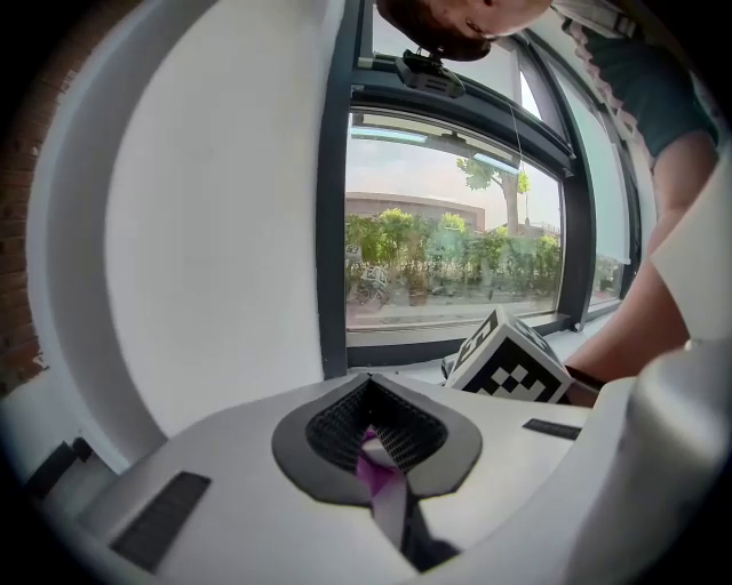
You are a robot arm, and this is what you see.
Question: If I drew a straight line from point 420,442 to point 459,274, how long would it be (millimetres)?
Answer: 461 mm

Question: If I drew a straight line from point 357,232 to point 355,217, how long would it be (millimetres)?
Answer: 36 mm

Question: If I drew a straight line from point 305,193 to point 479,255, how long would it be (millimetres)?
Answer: 468 mm

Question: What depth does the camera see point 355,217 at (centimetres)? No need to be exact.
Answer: 39 cm

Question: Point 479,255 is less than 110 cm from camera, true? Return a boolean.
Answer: true

